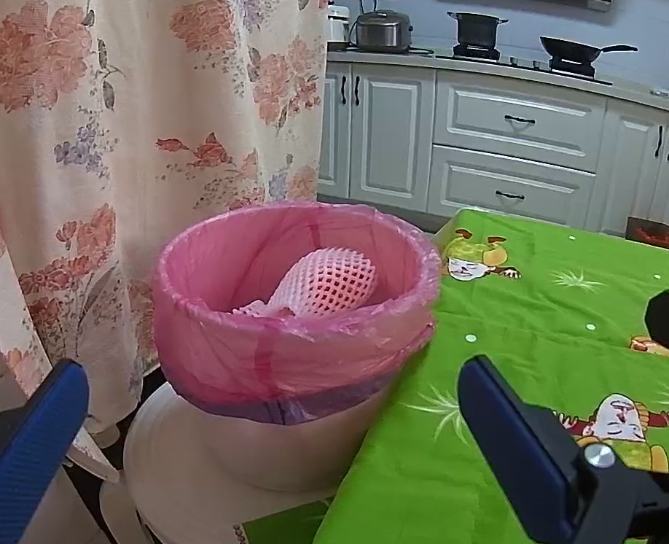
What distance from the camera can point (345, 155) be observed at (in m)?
2.044

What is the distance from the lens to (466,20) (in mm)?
1744

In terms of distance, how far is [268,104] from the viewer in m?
0.636

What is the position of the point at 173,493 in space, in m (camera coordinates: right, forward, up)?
(-0.154, 0.392, -0.226)

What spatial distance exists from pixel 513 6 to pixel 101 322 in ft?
7.608

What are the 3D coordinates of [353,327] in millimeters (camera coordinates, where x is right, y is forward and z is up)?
(13, 285, -35)

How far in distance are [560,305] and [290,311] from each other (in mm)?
296

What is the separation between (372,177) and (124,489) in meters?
1.808

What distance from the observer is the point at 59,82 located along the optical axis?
0.960 ft

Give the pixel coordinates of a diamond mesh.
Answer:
[327,283]

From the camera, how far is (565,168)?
1.666 m

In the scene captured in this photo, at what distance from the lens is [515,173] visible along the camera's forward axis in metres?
1.765

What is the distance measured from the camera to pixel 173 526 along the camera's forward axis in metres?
0.362

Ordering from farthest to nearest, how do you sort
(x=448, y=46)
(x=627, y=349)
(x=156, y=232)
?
(x=448, y=46)
(x=156, y=232)
(x=627, y=349)

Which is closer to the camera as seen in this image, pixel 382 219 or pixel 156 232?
pixel 382 219

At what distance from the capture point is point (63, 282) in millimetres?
343

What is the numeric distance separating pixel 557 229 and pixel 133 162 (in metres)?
0.597

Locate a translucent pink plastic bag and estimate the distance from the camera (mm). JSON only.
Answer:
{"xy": [298, 341], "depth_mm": 282}

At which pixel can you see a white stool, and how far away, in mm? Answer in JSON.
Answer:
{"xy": [174, 487], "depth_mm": 399}

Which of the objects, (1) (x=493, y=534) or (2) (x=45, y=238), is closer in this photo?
(1) (x=493, y=534)
